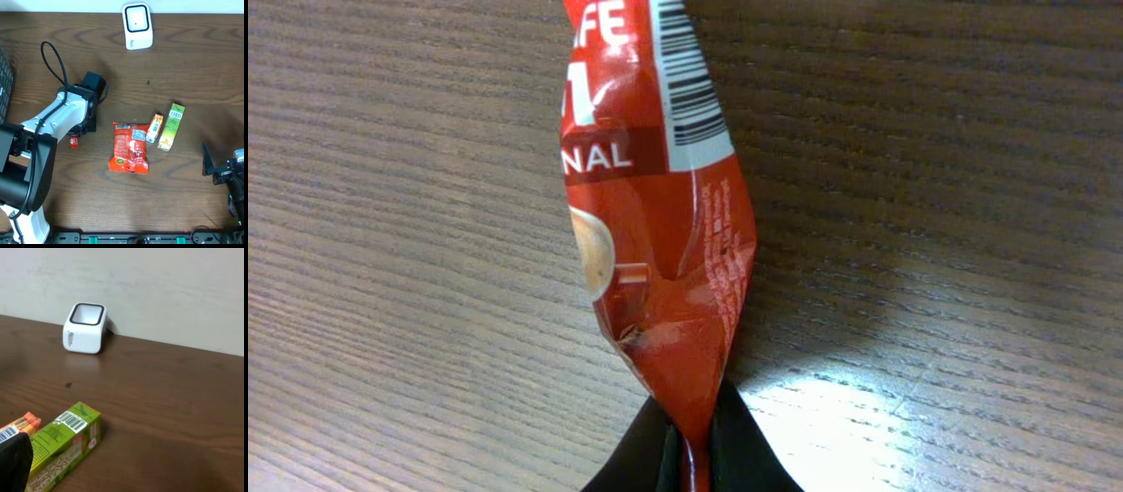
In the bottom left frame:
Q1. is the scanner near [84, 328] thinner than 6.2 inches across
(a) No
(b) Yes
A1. b

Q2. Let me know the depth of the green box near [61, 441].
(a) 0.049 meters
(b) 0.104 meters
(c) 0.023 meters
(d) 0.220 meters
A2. d

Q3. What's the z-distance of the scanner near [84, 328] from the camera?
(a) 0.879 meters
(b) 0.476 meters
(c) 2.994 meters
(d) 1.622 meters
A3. b

